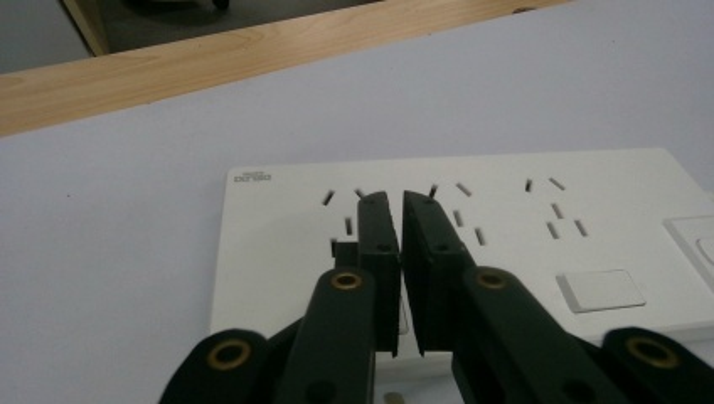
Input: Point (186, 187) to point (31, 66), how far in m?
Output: 1.299 meters
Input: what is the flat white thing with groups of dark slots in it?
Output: a power socket panel
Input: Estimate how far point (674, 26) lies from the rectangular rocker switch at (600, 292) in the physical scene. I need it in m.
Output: 0.322 meters
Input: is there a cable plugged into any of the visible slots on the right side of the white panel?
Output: no, they're empty
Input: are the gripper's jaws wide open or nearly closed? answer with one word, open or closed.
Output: closed
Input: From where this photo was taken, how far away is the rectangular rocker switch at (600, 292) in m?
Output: 0.130 meters
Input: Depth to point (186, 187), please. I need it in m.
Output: 0.178 meters
